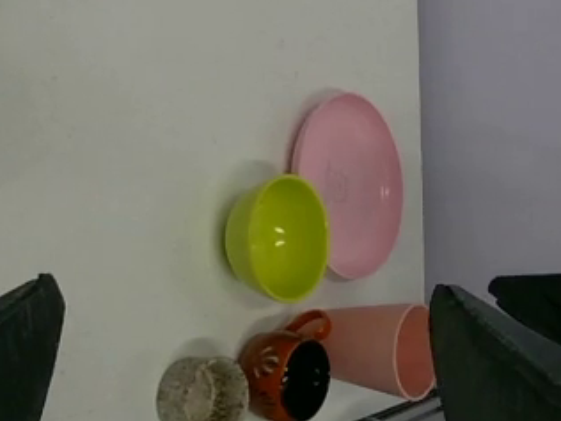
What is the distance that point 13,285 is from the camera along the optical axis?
0.461 meters

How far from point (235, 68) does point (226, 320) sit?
0.230 metres

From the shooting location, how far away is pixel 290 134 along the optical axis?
701 mm

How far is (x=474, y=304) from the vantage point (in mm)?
127

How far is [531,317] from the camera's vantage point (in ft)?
1.564

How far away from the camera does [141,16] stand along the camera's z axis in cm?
55.4

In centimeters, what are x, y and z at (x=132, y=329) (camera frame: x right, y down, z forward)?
(-11.5, 9.2, 53.7)

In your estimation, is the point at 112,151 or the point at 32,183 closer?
the point at 32,183

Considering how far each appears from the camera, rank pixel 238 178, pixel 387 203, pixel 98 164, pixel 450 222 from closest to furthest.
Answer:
1. pixel 98 164
2. pixel 238 178
3. pixel 387 203
4. pixel 450 222

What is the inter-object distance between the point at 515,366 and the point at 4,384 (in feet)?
0.276

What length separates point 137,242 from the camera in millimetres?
545

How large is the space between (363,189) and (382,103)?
4.77 inches

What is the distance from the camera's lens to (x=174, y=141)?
0.579 metres

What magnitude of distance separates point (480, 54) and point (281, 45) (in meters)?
0.347

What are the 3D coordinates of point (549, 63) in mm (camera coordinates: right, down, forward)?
(333, -183, 863)

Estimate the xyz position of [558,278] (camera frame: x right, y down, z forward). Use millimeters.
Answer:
(188, 46, 473)

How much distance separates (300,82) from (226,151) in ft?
0.455

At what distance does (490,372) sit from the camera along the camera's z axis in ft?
0.362

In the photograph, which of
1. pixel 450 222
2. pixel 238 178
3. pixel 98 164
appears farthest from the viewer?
pixel 450 222

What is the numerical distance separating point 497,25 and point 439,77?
10.1cm

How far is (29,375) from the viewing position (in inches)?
5.17

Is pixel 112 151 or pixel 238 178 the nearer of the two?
pixel 112 151

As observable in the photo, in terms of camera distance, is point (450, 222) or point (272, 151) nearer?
point (272, 151)
